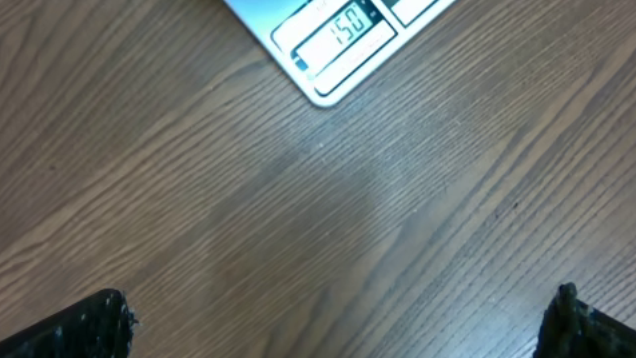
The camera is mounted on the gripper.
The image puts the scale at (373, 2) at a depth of two hundred eighty-four millimetres.
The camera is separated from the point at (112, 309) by ninety-three millimetres.
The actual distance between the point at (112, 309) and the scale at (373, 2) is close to two hundred fifty-three millimetres.
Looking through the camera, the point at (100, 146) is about three hundred thirteen millimetres away.
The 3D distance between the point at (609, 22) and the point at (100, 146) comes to three hundred seventy-five millimetres.
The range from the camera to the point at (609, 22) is two hundred ninety-five millimetres.
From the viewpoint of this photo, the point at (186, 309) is three hundred twelve millimetres away.
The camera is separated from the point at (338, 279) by three hundred seven millimetres.
